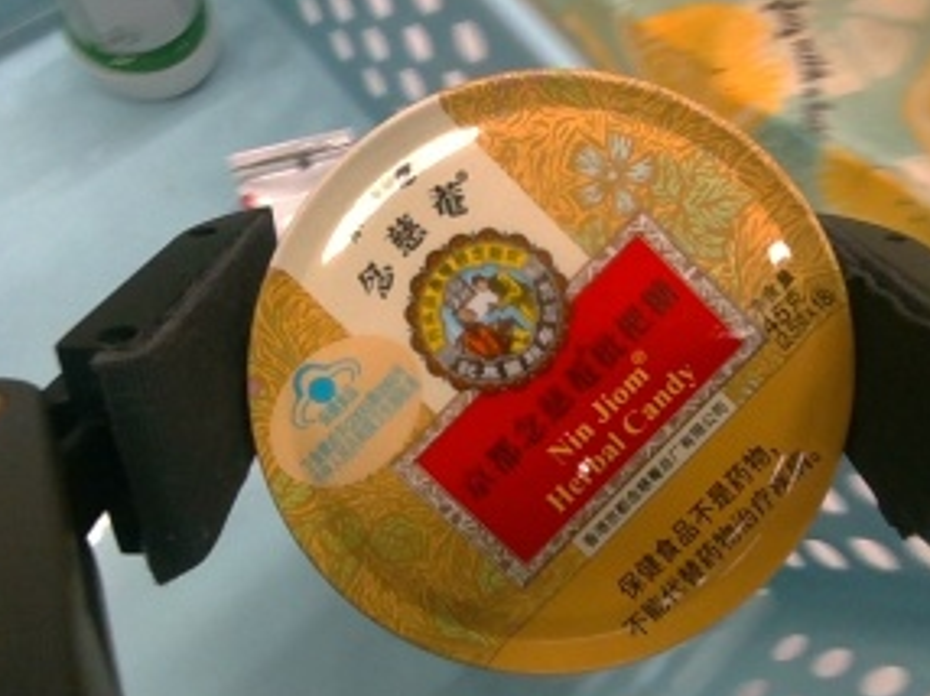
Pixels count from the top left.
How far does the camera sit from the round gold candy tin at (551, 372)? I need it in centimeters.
7.5 cm
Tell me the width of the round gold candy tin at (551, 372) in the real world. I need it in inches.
2.6 in
